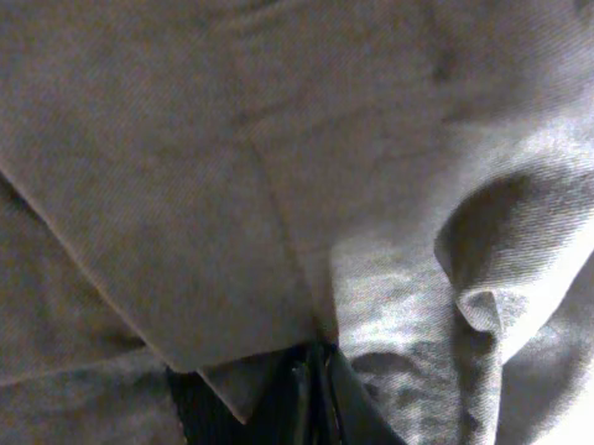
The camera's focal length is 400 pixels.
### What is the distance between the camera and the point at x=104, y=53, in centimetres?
From the lens, the point at x=104, y=53 is about 7.1 centimetres away.

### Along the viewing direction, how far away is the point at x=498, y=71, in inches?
The camera is separated from the point at x=498, y=71 by 3.6 inches.

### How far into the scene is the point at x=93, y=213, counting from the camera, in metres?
The distance between the lens and the point at x=93, y=213 is 0.077 metres.

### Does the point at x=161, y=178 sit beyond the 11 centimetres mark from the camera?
nope

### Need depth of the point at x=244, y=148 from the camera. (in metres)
Along the camera's viewing axis, the point at x=244, y=148 is 0.085 metres out.

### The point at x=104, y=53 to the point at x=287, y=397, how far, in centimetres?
The distance from the point at x=104, y=53 to the point at x=287, y=397 is 6.7 centimetres.

